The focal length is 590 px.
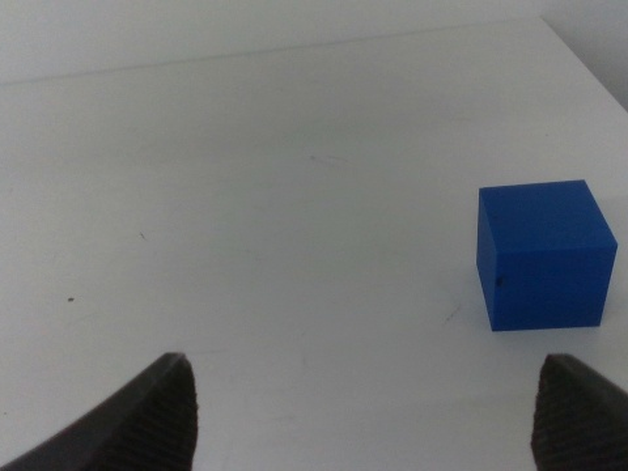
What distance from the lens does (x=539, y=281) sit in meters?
0.26

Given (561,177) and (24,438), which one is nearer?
(24,438)

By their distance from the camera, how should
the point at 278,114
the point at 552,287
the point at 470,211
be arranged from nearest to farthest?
the point at 552,287 → the point at 470,211 → the point at 278,114

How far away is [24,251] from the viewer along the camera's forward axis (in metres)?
0.39

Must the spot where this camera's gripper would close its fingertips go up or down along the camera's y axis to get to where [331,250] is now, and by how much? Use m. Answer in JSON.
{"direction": "up", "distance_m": 0.022}

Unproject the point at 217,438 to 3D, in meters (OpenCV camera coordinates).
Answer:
(-0.042, 0.089, 0.263)

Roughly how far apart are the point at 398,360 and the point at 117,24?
0.48m

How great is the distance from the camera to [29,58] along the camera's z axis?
62.4 cm

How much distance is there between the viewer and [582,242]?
0.827 ft

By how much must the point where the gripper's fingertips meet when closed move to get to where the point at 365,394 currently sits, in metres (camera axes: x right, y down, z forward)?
(0.013, 0.041, 0.151)

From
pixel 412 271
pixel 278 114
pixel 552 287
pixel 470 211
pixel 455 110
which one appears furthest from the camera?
pixel 278 114

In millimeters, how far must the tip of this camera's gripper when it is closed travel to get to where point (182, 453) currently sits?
37

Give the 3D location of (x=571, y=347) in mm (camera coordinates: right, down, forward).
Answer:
(120, 52, 273)

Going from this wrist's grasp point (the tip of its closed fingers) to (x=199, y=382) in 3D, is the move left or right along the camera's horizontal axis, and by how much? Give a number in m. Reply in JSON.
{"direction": "left", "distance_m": 0.066}

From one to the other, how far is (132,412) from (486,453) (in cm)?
18.8

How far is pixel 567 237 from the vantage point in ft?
0.84

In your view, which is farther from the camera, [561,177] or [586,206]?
[561,177]

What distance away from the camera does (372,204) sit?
381 mm

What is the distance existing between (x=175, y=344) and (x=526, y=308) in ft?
0.58

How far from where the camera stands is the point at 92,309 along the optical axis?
34.0cm

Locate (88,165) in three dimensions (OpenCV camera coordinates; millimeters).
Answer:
(-176, -55, 470)

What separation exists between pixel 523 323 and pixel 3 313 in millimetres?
286

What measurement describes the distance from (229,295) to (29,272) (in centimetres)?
13.5

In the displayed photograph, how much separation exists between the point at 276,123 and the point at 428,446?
31.1 cm

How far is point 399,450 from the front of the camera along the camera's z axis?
0.805 ft

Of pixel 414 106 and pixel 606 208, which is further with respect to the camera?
pixel 414 106

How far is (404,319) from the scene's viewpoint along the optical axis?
11.84 inches
